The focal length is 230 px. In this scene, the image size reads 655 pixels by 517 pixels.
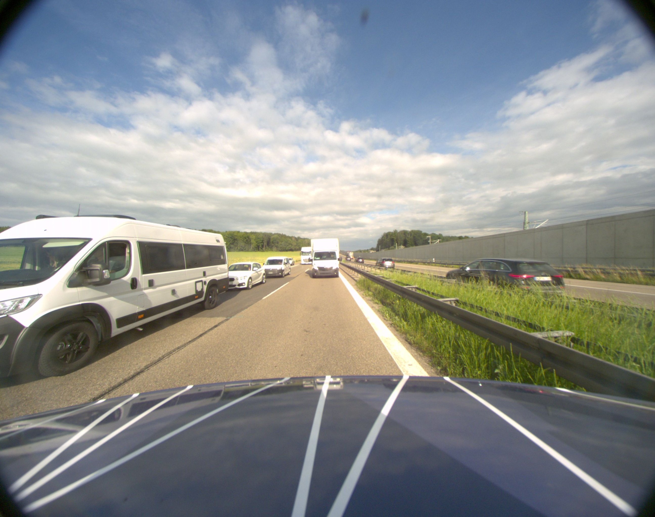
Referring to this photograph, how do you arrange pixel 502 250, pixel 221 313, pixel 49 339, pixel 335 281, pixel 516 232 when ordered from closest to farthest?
pixel 49 339 < pixel 221 313 < pixel 335 281 < pixel 516 232 < pixel 502 250

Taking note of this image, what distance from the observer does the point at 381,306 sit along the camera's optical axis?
24.6 feet

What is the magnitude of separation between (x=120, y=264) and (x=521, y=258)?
3825cm

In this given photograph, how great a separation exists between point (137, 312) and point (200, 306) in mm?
2416

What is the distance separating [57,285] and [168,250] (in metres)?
2.31

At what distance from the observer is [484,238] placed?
3655 cm

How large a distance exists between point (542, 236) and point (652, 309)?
28.9 m

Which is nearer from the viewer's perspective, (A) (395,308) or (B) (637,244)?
(A) (395,308)

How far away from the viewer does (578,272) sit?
6.46 metres

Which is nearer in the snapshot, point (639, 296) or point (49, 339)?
point (49, 339)

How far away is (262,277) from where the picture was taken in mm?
14090

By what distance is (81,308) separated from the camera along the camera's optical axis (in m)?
3.46

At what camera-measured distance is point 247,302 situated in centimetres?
904

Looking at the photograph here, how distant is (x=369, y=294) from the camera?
9435 mm

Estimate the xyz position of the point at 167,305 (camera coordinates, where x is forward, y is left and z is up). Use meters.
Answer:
(5.26, 3.70, -1.03)

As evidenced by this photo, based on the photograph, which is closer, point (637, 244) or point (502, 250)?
point (637, 244)

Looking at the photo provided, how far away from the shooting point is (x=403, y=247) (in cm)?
7101

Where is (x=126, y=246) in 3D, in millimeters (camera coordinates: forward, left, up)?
(4326, 3795, 275)

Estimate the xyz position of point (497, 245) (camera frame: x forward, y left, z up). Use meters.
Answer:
(33.70, -24.76, 2.31)

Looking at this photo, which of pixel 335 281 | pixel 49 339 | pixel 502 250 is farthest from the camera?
pixel 502 250

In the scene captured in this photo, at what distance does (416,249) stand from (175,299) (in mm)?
63185

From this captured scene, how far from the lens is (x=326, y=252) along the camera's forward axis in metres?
18.1

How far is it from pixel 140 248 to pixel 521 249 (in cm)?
3793
